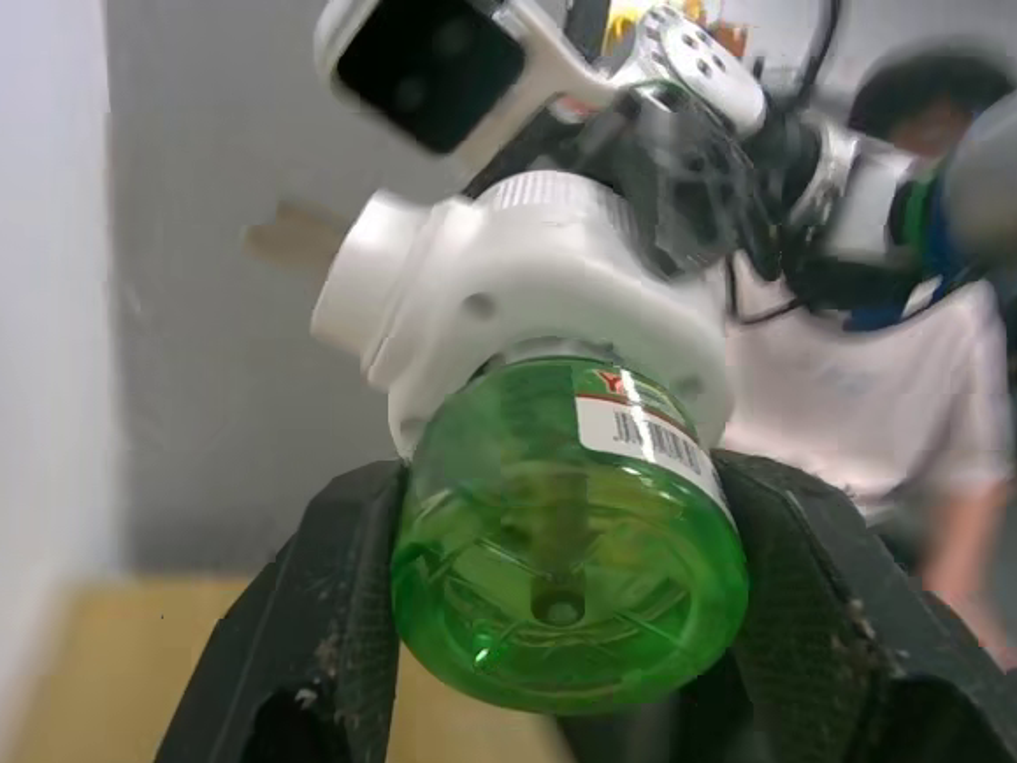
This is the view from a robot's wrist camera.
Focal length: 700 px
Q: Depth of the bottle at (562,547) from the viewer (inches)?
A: Approx. 3.1 inches.
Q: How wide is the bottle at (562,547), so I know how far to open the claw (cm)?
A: Approx. 3.7 centimetres.
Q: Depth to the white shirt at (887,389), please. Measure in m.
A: Approx. 0.935 metres.
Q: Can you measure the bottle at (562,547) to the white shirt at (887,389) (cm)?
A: Approx. 100.5 centimetres.
